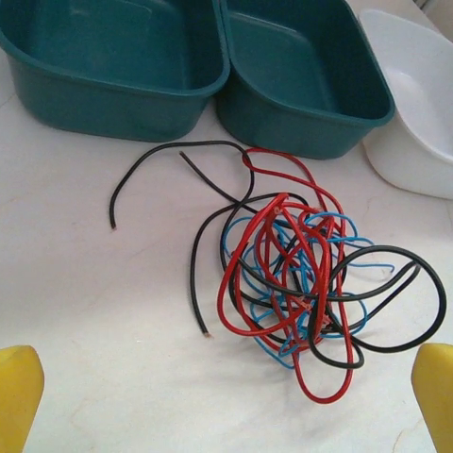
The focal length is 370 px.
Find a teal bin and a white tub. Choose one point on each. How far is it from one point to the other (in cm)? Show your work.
Teal bin: pixel (130, 70), depth ≈ 34.0 cm
White tub: pixel (449, 141), depth ≈ 45.7 cm
Gap across the image ≈ 36.9 cm
Depth gap = 45.7 − 34.0 = 11.7 cm
Distance = √(gap across the image² + depth gap²) = √(36.9² + 11.7²) = 38.7 cm
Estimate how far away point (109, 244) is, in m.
0.25
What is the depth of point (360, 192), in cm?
36.0
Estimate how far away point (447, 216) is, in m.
0.39
